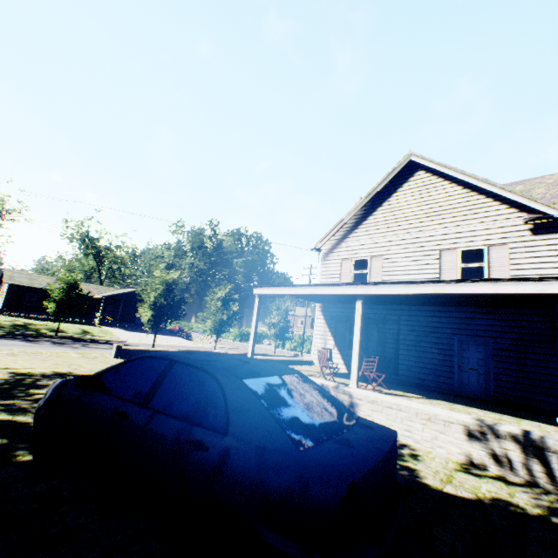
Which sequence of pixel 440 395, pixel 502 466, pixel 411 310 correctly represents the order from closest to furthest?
pixel 502 466 → pixel 440 395 → pixel 411 310

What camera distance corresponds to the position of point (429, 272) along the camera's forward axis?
1273 cm

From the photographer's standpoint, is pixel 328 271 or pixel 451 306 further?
pixel 328 271

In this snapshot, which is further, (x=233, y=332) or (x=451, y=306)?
(x=233, y=332)

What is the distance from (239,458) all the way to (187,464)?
50cm

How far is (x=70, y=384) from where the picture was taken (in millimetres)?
3617

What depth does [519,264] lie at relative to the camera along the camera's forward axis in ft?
35.0

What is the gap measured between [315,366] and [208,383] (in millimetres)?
13086

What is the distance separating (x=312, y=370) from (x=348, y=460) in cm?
1160

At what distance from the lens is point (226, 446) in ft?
7.14

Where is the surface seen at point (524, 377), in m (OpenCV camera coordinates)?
(8.68, 3.47, 9.87)

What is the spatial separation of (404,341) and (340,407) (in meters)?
11.1

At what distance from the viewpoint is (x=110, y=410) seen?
117 inches

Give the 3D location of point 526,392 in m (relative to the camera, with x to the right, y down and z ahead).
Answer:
(8.64, 3.98, 9.75)

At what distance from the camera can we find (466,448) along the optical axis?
5.41 m

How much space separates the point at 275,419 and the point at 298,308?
232 ft

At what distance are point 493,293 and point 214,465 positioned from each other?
7596mm

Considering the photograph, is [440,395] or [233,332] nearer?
[440,395]

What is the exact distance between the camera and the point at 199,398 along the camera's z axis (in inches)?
102

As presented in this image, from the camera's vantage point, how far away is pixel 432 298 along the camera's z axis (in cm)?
1061

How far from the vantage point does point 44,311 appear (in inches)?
1563

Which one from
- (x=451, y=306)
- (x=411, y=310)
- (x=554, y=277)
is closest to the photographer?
(x=554, y=277)

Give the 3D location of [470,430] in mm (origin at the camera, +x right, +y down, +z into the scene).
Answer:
(3732, 2950, 5441)
